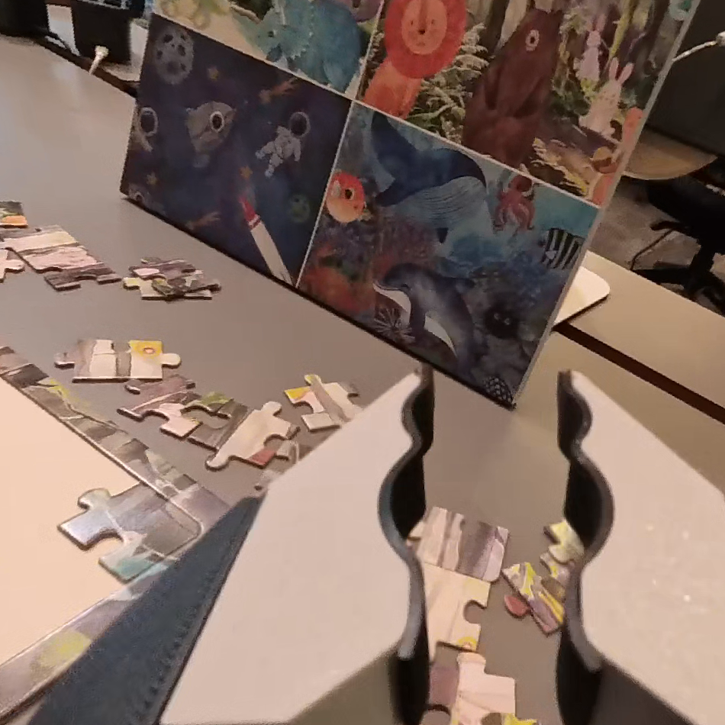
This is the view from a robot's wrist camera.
farther one between point (472, 654) and point (334, 107): point (334, 107)
closer to camera (point (7, 132) vs point (22, 672)): point (22, 672)
which farther point (218, 491) or point (98, 259): point (98, 259)
depth of point (130, 194): 0.459 m
